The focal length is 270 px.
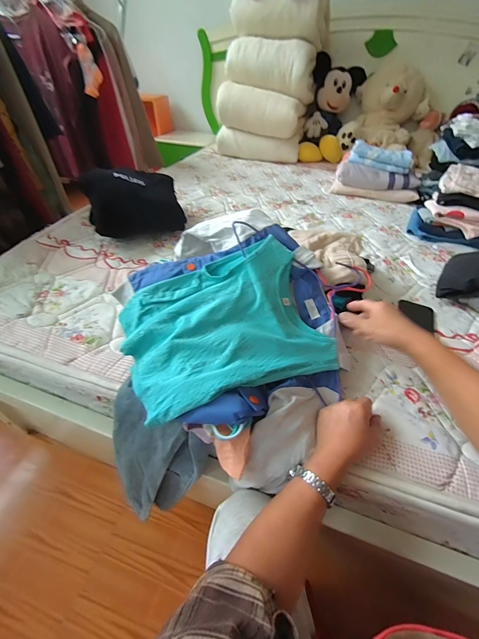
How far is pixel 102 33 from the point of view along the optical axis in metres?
1.117

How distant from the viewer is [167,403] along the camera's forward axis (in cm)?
39.7

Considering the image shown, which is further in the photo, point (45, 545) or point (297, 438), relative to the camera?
point (45, 545)

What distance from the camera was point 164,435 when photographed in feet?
1.502

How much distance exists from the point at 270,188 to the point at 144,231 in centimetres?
71.0

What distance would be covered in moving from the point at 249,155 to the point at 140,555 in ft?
5.771

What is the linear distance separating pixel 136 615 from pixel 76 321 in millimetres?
598

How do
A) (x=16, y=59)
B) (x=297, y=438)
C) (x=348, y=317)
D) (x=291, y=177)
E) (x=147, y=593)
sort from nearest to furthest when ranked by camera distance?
1. (x=297, y=438)
2. (x=348, y=317)
3. (x=147, y=593)
4. (x=16, y=59)
5. (x=291, y=177)

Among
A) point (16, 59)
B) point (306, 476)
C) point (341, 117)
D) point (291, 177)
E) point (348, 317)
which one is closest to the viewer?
point (306, 476)

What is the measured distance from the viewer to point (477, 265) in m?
0.727

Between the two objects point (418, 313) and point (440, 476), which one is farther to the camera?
point (418, 313)

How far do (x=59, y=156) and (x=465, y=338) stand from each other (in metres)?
1.617

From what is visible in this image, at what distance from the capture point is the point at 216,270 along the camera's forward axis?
0.521 m

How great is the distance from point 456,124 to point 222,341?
152.3 cm

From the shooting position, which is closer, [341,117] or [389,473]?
[389,473]

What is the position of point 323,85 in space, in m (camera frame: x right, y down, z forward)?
(0.485, -1.350, 1.586)

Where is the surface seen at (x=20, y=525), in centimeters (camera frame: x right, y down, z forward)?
(-47.8, 45.0, 59.9)

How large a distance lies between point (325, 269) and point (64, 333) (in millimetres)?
557

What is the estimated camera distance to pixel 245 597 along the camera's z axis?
0.257 meters

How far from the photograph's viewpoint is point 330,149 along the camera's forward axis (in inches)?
62.58

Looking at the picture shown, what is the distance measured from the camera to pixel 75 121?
1150mm

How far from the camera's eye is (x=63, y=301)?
0.637 metres

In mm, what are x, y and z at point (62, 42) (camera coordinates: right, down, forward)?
(-642, -1003, 994)
